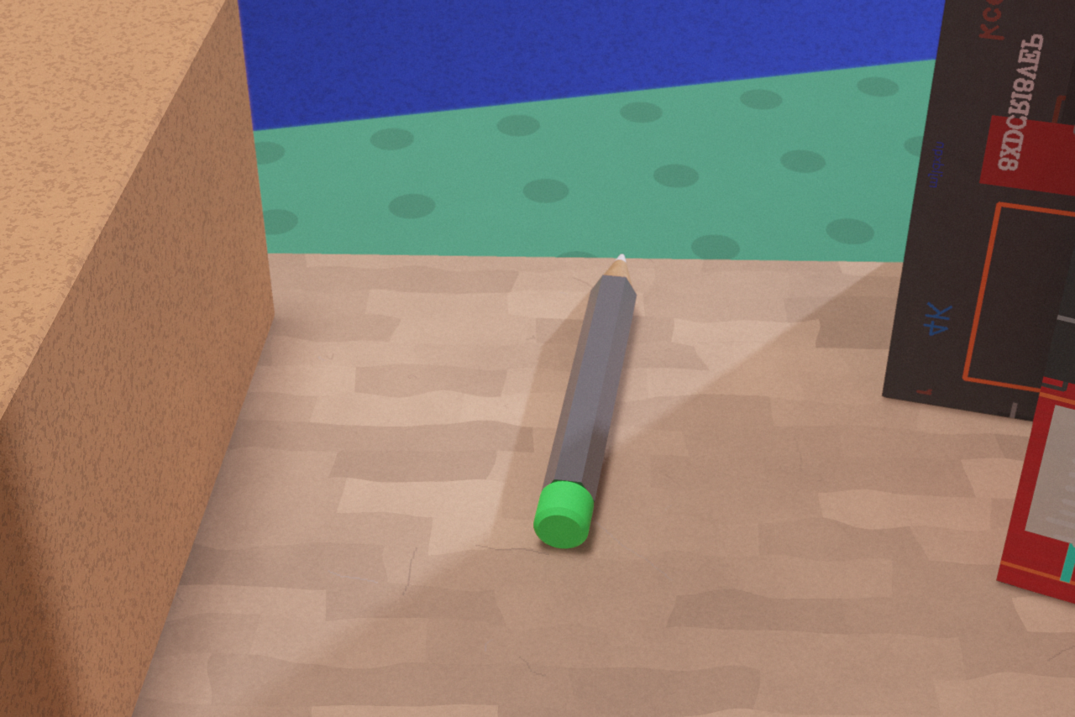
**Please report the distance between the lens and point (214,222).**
Roughly 0.308 metres from the viewpoint.

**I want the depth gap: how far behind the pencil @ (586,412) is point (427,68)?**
1.467 metres farther.

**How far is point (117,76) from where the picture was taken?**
Around 0.282 metres.

